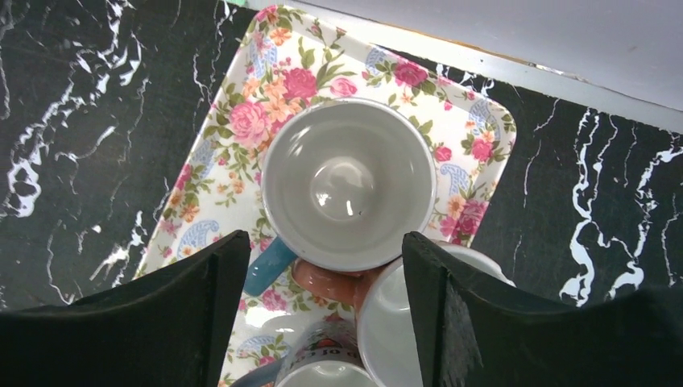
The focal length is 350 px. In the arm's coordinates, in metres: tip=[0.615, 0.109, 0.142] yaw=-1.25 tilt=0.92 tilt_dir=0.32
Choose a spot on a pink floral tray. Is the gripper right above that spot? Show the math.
Pink floral tray: pixel (302, 64)
Spot straight below the gripper: (325, 235)
Offset right in the image ≈ -0.020 m
Offset up in the image ≈ 0.124 m
Image right, in the arm's axes = (cos(yaw), sin(yaw)) = (cos(-1.25), sin(-1.25)) = (0.315, -0.949)
Image up, in the arm's axes = (-sin(yaw), cos(yaw)) = (0.949, 0.315)
Move = offset right * image right + offset up * image up = -0.020 * (0.315, -0.949) + 0.124 * (0.949, 0.315) = (0.111, 0.058) m
Goal = tip + move = (0.615, 0.109) + (0.111, 0.058) = (0.726, 0.167) m
Distance to move = sqrt(0.111^2 + 0.058^2) = 0.125 m
Lined up (within 0.02 m)? 0.125 >= 0.02, so no
